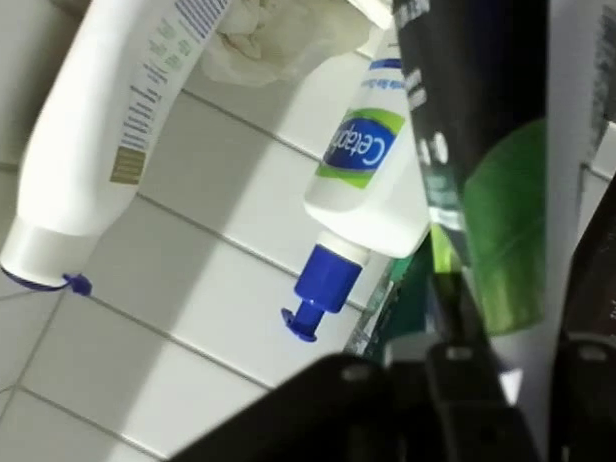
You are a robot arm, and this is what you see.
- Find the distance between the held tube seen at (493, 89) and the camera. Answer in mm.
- 124 mm
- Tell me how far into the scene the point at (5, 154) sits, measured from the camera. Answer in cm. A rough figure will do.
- 32 cm
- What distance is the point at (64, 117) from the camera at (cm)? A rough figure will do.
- 30 cm
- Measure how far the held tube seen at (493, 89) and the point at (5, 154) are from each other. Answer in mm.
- 257 mm
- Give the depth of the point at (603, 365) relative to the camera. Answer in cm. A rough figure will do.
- 12 cm
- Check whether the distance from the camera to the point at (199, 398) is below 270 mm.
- No
